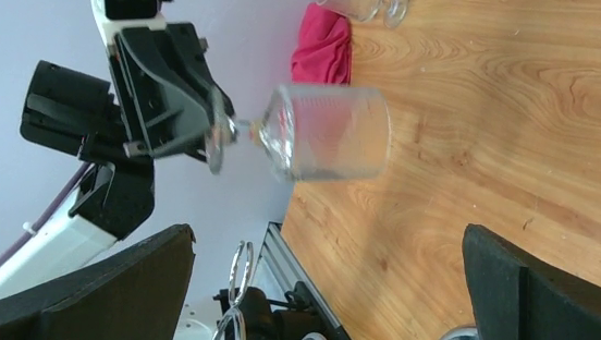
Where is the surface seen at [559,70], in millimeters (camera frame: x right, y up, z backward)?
(224, 86, -385)

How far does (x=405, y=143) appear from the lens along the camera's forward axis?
0.579 metres

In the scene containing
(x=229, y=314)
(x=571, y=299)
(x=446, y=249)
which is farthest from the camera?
(x=229, y=314)

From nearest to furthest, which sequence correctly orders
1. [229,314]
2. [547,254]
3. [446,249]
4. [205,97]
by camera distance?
[205,97] < [547,254] < [446,249] < [229,314]

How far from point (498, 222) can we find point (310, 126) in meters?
0.224

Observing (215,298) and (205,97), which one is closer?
(205,97)

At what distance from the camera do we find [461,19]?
0.523 m

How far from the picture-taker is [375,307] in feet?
1.876

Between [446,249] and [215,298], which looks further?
[215,298]

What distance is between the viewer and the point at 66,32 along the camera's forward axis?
29.53 inches

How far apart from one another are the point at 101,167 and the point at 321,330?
369mm

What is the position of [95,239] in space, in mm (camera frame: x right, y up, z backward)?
(-200, -68, -479)

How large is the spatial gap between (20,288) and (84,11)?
44.6 centimetres

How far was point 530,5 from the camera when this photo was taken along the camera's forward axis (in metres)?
0.428

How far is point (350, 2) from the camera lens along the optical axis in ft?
2.014

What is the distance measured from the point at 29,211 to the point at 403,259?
2.067 feet

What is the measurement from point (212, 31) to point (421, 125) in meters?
0.434

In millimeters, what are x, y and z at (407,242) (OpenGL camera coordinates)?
(125, -84, -535)

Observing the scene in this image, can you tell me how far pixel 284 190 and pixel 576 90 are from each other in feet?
2.122

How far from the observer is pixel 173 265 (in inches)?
5.30

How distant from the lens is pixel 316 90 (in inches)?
12.36

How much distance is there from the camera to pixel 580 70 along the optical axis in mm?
365
